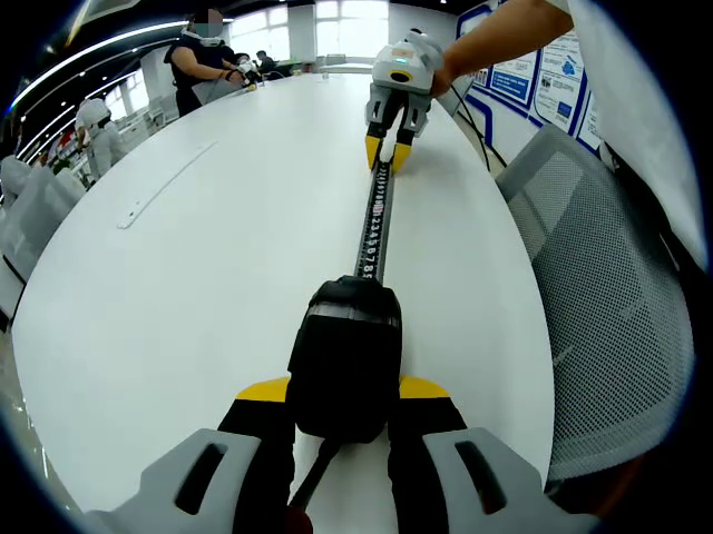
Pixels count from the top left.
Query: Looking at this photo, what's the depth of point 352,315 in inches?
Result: About 3.4 inches.
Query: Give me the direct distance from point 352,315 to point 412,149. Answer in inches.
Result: About 15.4 inches.
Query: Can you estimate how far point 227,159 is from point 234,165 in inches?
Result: Somewhere around 1.6 inches.
